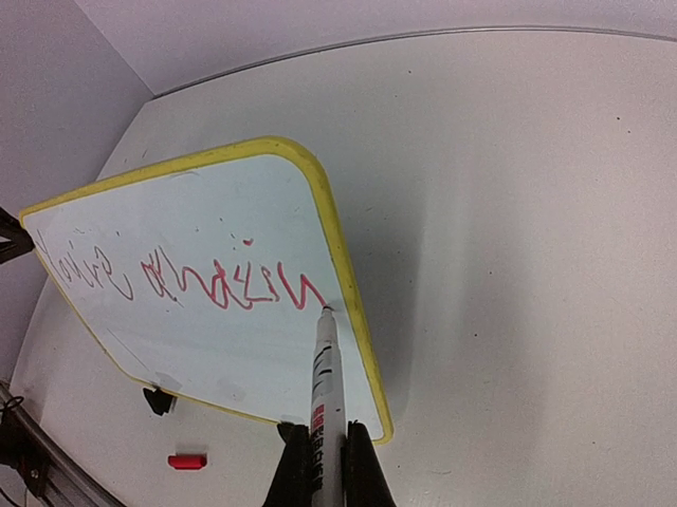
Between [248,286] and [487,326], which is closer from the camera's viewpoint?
[248,286]

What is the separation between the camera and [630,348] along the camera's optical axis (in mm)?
208

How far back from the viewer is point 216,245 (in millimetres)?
161

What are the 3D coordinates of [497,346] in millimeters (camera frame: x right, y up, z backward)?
(127, -71, -254)

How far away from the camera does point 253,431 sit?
0.290 metres

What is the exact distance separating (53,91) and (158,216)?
0.693 metres

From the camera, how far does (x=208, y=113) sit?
584mm

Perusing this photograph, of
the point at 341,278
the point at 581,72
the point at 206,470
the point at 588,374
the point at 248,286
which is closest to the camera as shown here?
the point at 341,278

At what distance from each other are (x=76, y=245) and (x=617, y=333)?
0.409 metres

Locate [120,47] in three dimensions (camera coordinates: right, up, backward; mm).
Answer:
(-489, 480, -650)

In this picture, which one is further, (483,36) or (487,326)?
(483,36)

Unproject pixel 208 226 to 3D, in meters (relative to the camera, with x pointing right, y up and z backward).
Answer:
(-0.054, 0.012, -0.155)

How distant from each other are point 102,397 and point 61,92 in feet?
2.019

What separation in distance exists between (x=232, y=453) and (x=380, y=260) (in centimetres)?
22.3

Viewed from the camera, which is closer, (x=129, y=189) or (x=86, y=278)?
(x=129, y=189)

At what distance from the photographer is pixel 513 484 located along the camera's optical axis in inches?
7.90

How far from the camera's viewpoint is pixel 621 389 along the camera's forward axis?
0.651ft

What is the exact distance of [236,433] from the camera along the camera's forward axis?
294 millimetres

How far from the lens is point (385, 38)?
0.524m

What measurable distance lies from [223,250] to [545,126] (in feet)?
1.153

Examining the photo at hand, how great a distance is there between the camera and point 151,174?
0.489ft

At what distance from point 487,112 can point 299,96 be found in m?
0.270

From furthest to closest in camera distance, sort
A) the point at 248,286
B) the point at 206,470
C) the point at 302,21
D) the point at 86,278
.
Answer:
the point at 302,21
the point at 206,470
the point at 86,278
the point at 248,286
